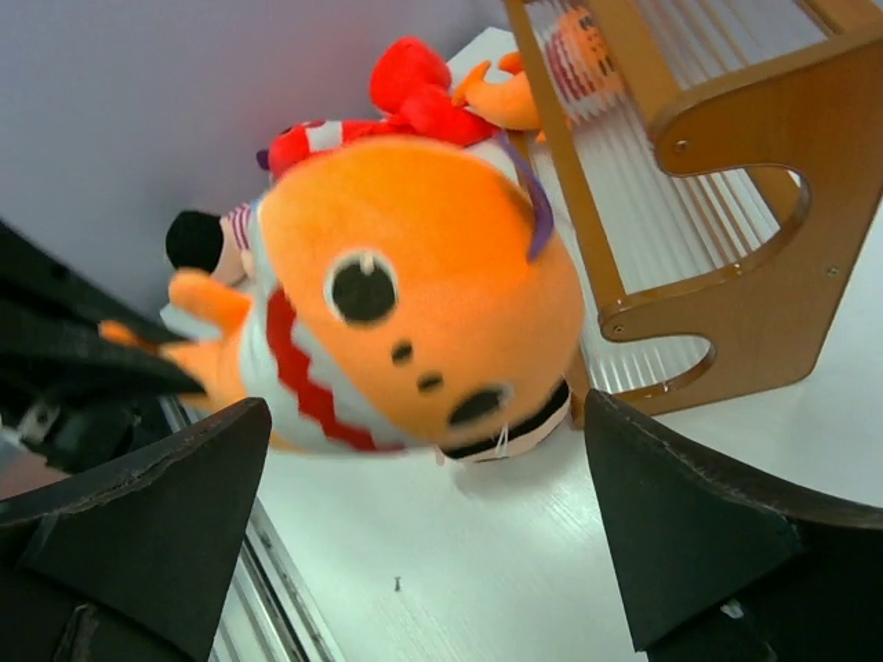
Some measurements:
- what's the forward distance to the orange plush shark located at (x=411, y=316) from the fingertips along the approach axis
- The orange plush shark located at (x=411, y=316) is 3.0 centimeters ahead.
